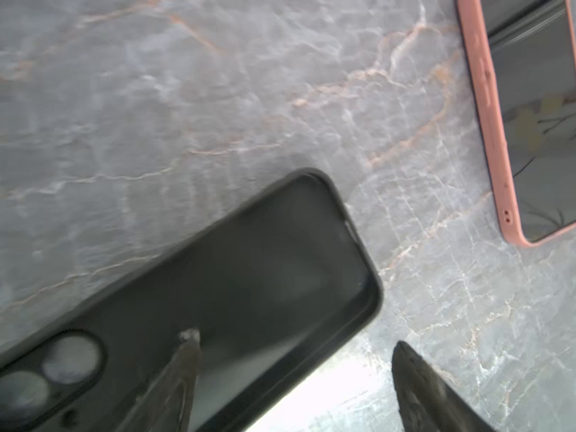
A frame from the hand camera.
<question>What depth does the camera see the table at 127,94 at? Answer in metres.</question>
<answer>0.093 m.</answer>
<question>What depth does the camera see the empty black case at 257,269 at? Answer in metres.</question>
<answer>0.104 m.</answer>
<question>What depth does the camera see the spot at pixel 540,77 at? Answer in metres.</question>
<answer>0.139 m.</answer>
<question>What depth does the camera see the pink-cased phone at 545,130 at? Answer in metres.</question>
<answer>0.141 m.</answer>
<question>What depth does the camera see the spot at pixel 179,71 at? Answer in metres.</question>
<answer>0.098 m.</answer>
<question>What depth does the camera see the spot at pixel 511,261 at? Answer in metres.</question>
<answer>0.146 m.</answer>
